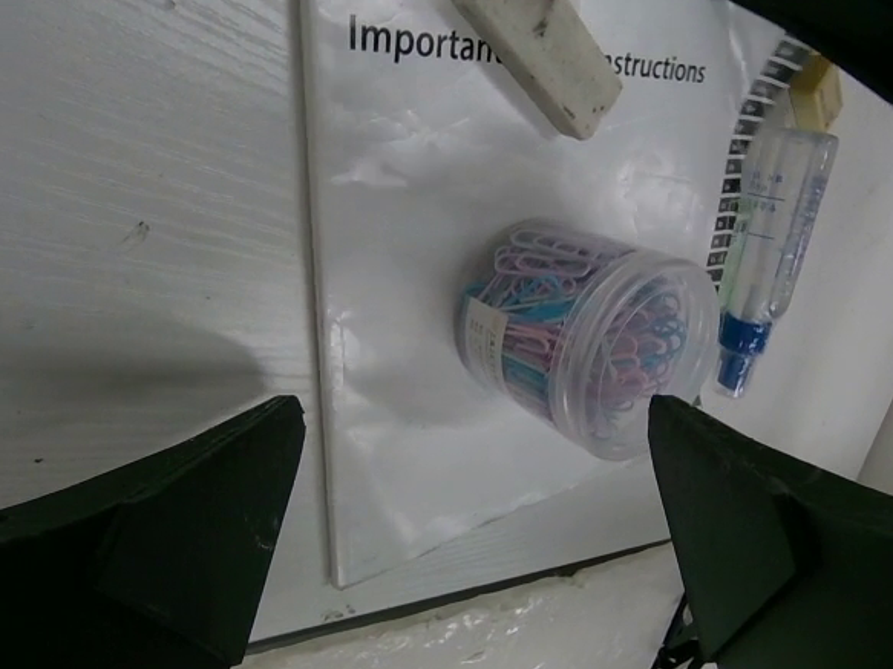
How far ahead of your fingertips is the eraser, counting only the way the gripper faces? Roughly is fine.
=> approximately 3 inches
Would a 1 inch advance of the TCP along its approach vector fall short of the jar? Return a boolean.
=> false
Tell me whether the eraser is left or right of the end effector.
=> right
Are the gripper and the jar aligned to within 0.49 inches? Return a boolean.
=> false
